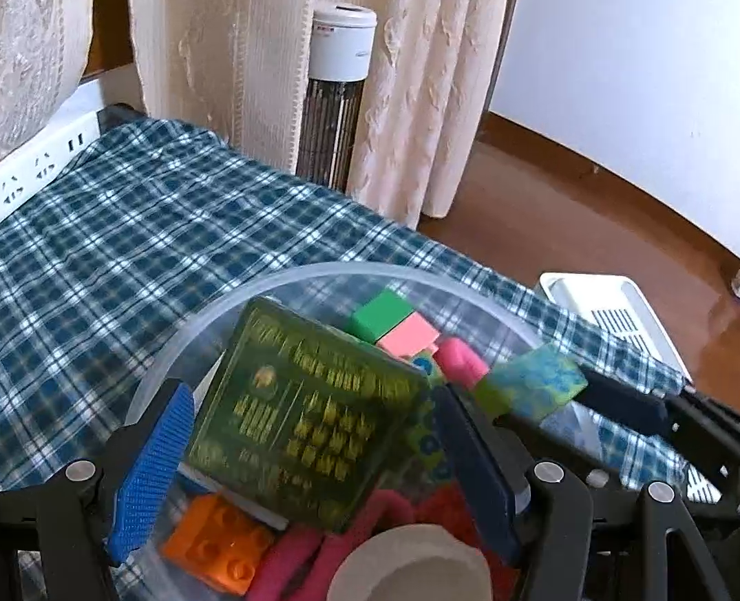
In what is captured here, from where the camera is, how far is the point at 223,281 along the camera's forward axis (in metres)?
0.256

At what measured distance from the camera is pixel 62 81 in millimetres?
249

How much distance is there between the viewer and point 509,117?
7.600ft

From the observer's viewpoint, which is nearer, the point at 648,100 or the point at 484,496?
the point at 484,496

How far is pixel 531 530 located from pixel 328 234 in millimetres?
266

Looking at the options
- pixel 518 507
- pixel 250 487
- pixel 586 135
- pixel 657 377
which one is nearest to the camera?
pixel 518 507

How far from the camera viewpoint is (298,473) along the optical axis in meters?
0.135

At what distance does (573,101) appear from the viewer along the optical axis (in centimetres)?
205.7

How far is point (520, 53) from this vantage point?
80.43 inches

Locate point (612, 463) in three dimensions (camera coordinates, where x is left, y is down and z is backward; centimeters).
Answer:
(-15.2, 10.1, -21.5)

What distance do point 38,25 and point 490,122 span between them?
8.427 feet

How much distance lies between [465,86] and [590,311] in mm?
953

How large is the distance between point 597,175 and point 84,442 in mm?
2686

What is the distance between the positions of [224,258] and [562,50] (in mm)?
2444

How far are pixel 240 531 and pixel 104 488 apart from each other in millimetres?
92

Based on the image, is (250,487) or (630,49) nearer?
(250,487)

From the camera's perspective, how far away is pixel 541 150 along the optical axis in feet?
7.598

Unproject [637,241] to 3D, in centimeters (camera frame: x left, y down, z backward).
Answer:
(-147.6, -28.8, -196.2)

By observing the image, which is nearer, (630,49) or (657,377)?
(657,377)

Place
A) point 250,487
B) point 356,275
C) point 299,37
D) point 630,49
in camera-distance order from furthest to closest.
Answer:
point 630,49, point 299,37, point 356,275, point 250,487

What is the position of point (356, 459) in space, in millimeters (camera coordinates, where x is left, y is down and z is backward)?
(3, 54, -137)

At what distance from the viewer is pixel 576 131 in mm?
2148

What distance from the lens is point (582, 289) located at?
21.18 inches
